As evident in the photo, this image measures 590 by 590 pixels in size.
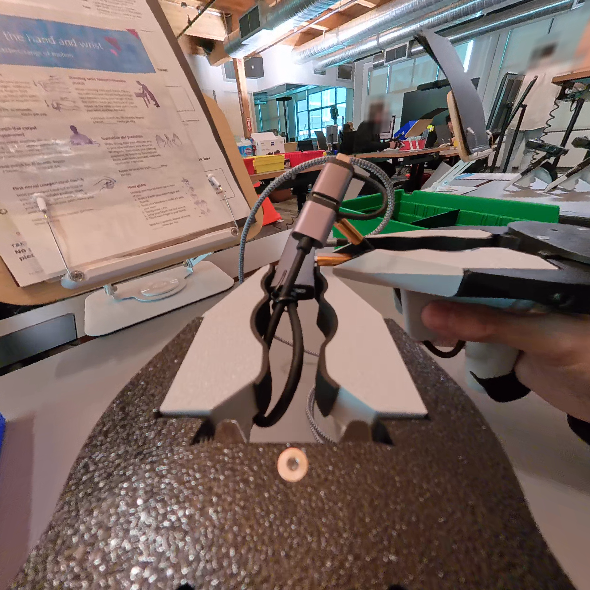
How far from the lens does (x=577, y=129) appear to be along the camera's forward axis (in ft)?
14.152

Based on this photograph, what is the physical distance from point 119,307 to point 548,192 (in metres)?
1.351

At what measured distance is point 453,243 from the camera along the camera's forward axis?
154 millimetres

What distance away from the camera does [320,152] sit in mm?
2072

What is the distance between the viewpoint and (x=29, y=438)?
22.0 centimetres

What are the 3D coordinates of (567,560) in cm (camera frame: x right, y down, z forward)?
(14.8, 14.4, 13.4)

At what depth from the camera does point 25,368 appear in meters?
0.298

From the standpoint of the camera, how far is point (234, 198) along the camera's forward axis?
0.386 meters

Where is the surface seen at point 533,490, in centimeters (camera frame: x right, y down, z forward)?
(15.6, 12.8, 16.2)

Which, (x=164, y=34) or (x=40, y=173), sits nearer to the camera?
(x=40, y=173)

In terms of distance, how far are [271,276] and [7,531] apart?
250mm

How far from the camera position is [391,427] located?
0.199 feet

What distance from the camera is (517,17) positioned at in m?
4.580

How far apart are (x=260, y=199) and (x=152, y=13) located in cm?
42.9

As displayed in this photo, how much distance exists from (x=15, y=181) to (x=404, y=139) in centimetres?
400.5

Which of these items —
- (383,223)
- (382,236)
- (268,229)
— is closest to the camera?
(382,236)

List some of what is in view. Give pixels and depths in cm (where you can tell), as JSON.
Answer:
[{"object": "green bin", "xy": [463, 214], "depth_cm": 46.4}, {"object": "smaller orange plug", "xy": [328, 260], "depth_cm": 14.8}, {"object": "document stand", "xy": [153, 287], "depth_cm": 43.5}, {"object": "grey braided cable", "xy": [247, 224]}, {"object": "flat grey hub", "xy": [292, 255]}, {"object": "grey adapter", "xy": [322, 207], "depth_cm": 11.6}]

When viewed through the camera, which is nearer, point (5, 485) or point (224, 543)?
point (224, 543)
